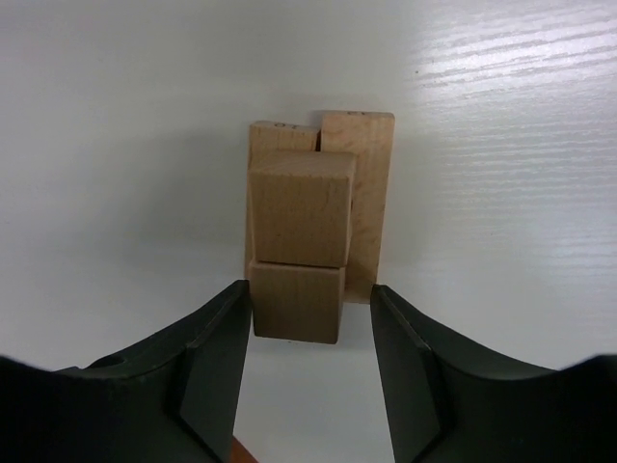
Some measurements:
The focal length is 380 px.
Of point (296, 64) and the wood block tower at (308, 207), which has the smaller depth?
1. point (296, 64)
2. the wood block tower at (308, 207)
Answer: 2.
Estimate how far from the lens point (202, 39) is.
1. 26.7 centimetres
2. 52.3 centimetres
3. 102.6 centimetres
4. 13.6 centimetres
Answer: 4.
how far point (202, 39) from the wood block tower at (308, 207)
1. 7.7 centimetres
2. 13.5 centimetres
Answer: 1.
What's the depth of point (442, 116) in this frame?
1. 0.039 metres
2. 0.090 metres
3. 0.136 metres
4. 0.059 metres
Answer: 3.
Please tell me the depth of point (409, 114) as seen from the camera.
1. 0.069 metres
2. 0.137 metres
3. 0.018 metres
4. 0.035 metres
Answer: 2.
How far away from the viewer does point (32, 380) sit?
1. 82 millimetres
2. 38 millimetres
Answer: 2.
